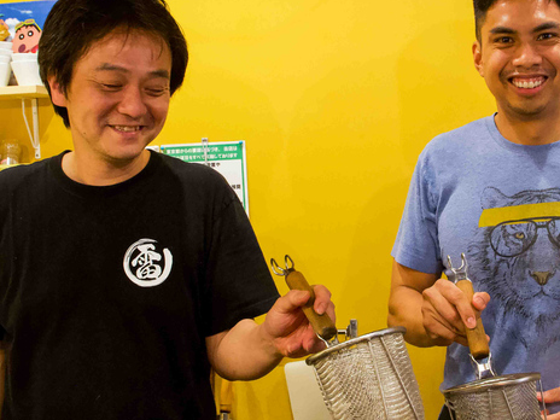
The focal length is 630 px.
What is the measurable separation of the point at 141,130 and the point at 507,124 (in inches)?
35.3

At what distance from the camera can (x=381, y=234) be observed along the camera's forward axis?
2.25 metres

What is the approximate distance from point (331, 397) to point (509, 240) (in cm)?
68

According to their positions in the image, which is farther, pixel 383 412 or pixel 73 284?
pixel 73 284

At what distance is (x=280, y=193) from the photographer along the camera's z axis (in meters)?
2.33

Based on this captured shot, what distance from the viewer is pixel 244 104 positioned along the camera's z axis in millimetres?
2323

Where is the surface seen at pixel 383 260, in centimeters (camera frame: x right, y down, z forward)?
(37, 18, 226)

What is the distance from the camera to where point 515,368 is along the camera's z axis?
1.45 m

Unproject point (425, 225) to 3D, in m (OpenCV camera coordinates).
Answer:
(0.37, 0.04, 1.59)

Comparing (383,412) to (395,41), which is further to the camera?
(395,41)

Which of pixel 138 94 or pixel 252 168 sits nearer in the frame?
pixel 138 94

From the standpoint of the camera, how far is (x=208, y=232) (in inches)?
51.5

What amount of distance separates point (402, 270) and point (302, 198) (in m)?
0.75

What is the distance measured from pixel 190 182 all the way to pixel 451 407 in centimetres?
67

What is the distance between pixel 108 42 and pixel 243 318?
594 millimetres

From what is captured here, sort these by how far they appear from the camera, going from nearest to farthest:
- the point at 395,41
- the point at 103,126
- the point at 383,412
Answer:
1. the point at 383,412
2. the point at 103,126
3. the point at 395,41

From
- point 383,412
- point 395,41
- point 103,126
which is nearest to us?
point 383,412

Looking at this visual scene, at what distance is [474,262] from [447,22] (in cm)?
103

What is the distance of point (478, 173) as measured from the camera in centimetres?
152

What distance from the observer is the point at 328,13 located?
2.23 meters

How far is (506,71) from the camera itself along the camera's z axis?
145 centimetres

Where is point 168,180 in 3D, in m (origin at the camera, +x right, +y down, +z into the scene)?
(-0.23, -0.06, 1.32)

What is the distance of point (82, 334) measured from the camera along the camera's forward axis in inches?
49.1
